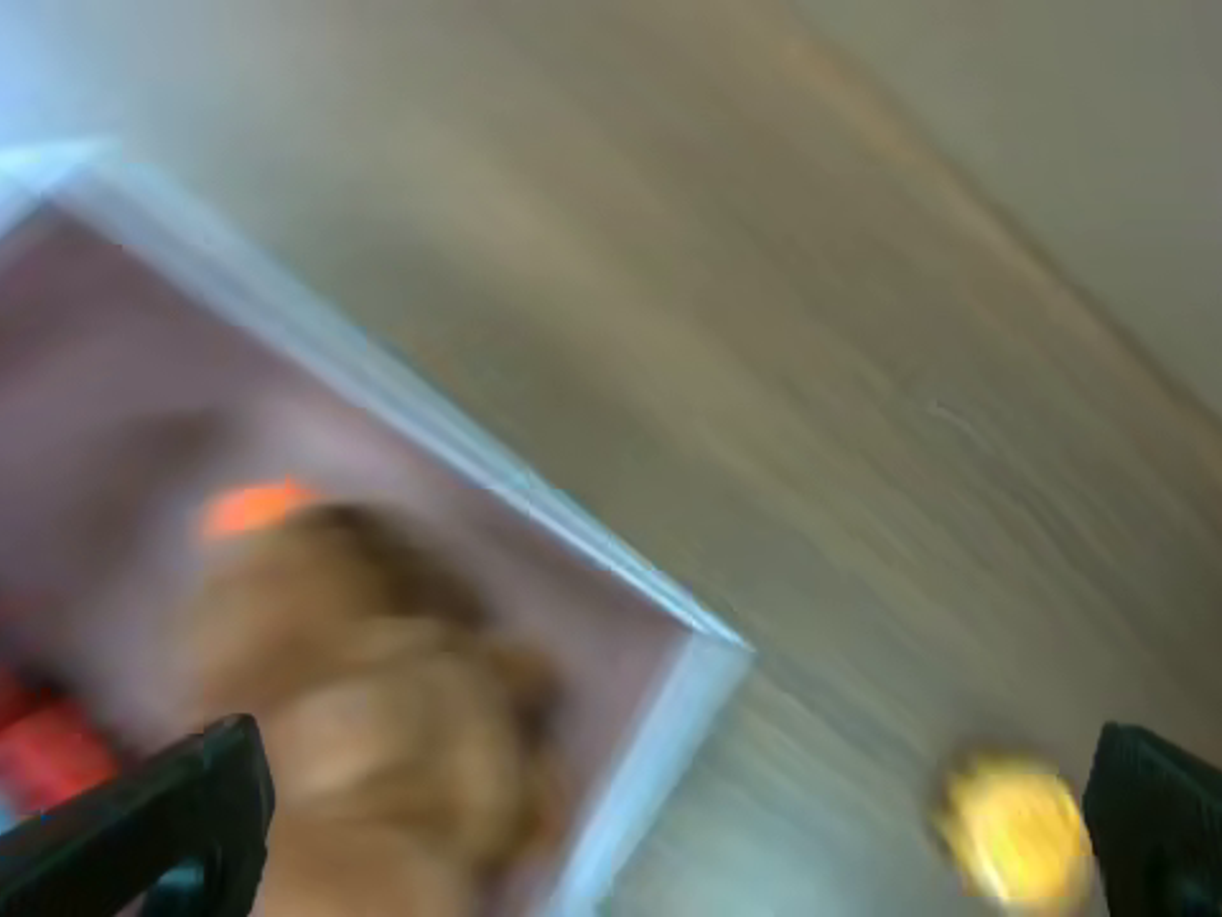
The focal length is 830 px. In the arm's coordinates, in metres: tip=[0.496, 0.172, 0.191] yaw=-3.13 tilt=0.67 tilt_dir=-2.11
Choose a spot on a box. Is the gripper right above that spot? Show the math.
Box: at (123, 373)
Going straight down, the gripper lands at: (457, 629)
Error right in the picture ≈ -0.103 m
Error up in the picture ≈ 0.078 m
Picture right, in the arm's axes = (cos(yaw), sin(yaw)) = (cos(-3.13), sin(-3.13)) = (-1.000, -0.012)
Picture up, in the arm's axes = (-sin(yaw), cos(yaw)) = (0.012, -1.000)
Move = error right × picture right + error up × picture up = -0.103 × (-1.000, -0.012) + 0.078 × (0.012, -1.000) = (0.104, -0.077) m
Target = tip + move = (0.496, 0.172) + (0.104, -0.077) = (0.600, 0.095) m
Length of the move = √(0.104² + (-0.077)²) = 0.129 m
Lined up (within 0.02 m)? 0.129 ≥ 0.02, so no
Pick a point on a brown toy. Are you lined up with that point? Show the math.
Brown toy: at (395, 699)
Going straight down, the gripper lands at: (457, 629)
Error right in the picture ≈ -0.024 m
Error up in the picture ≈ -0.010 m
Picture right, in the arm's axes = (cos(yaw), sin(yaw)) = (cos(-3.13), sin(-3.13)) = (-1.000, -0.012)
Picture up, in the arm's axes = (-sin(yaw), cos(yaw)) = (0.012, -1.000)
Move = error right × picture right + error up × picture up = -0.024 × (-1.000, -0.012) + (-0.010) × (0.012, -1.000) = (0.024, 0.010) m
Target = tip + move = (0.496, 0.172) + (0.024, 0.010) = (0.520, 0.182) m
Length of the move = √(0.024² + 0.010²) = 0.026 m
Lined up (within 0.02 m)? 0.026 ≥ 0.02, so no
